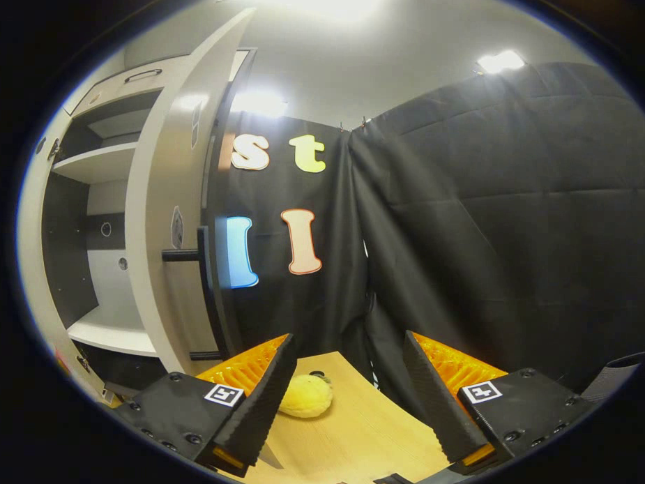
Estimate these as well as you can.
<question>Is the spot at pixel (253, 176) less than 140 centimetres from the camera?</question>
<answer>yes</answer>
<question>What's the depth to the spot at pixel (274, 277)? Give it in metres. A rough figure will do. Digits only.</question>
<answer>0.84</answer>
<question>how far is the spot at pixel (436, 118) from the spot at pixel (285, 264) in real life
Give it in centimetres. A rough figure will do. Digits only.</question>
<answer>90</answer>
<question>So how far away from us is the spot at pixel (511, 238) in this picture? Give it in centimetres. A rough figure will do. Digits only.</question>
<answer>45</answer>
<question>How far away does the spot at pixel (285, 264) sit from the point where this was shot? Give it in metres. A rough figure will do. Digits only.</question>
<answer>0.87</answer>
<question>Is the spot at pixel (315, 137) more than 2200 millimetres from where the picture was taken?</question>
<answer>no</answer>
